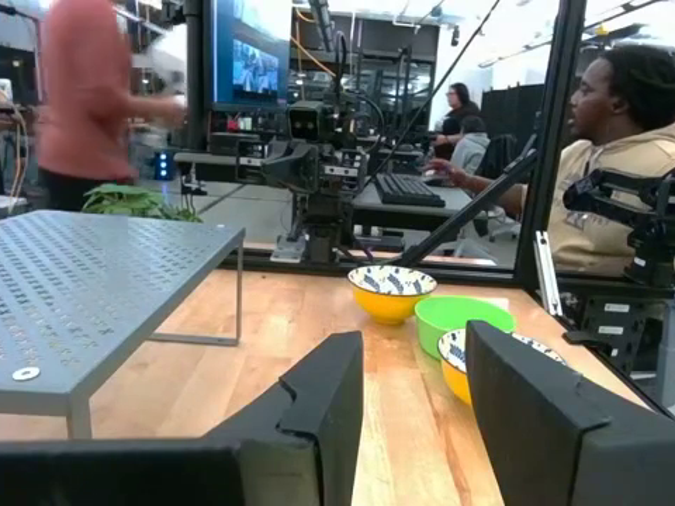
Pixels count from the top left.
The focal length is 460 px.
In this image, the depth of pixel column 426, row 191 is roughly 121.3 centimetres.
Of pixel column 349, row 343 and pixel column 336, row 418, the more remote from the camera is pixel column 349, row 343.
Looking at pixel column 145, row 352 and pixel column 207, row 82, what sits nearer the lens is pixel column 145, row 352.
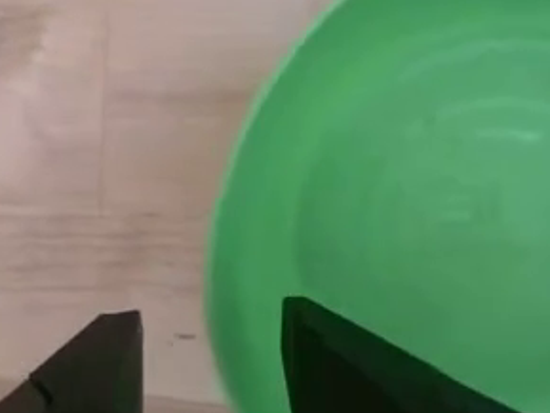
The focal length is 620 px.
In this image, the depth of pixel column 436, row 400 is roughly 7.2 centimetres.
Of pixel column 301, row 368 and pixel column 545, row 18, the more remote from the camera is pixel column 545, row 18.
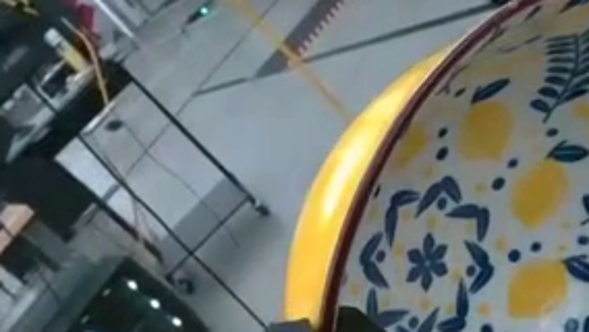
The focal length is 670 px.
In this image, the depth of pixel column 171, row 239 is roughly 344.1 centimetres.
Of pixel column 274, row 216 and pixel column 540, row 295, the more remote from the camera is pixel column 274, row 216.
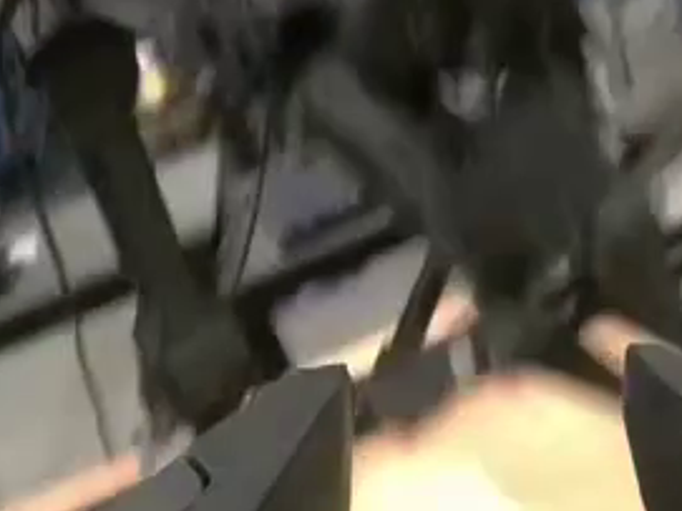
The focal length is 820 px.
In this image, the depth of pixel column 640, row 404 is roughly 9.8 centimetres.
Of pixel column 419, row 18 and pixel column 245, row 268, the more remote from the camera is pixel column 245, row 268.
